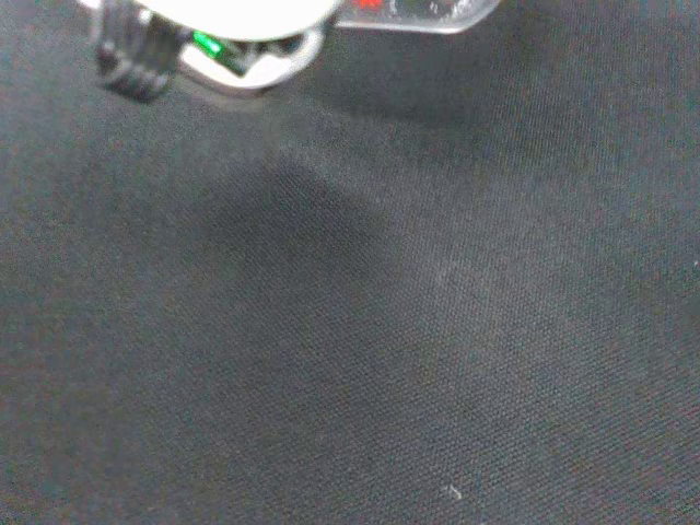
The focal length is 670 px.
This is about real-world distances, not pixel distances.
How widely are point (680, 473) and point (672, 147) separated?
7.0 cm

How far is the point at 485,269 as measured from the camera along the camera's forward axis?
13.2 centimetres

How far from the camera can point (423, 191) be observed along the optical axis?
139 millimetres

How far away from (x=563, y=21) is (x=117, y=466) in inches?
5.42

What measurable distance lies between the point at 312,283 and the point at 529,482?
2.07 inches

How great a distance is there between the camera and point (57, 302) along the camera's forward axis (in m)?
0.12

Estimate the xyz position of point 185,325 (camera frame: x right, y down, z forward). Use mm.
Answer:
(-31, 11, 124)

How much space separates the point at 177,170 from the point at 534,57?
8.5 centimetres

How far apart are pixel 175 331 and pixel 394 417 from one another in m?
0.04

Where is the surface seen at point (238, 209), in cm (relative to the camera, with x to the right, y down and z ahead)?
(-2.3, -1.1, 13.5)

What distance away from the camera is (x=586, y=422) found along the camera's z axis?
119 mm

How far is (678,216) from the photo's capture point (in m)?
0.14

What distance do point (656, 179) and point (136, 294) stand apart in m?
0.11

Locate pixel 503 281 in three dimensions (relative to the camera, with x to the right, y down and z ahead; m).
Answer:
(0.029, 0.004, 0.131)

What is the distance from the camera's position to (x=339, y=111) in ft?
0.48

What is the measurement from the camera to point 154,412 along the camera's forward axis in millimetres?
117

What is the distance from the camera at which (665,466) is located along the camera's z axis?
11.7 centimetres

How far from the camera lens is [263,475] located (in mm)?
113
